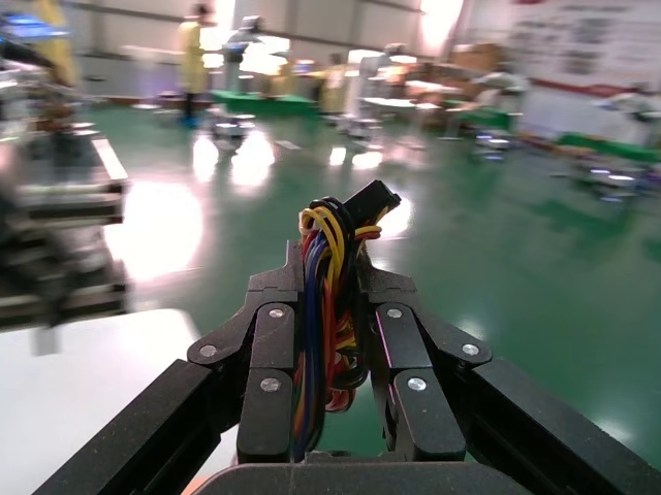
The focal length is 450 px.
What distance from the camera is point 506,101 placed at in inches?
245.98

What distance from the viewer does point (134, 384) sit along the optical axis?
2.811 feet

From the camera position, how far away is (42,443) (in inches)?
28.02

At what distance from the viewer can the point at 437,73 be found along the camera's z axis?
6.575 metres
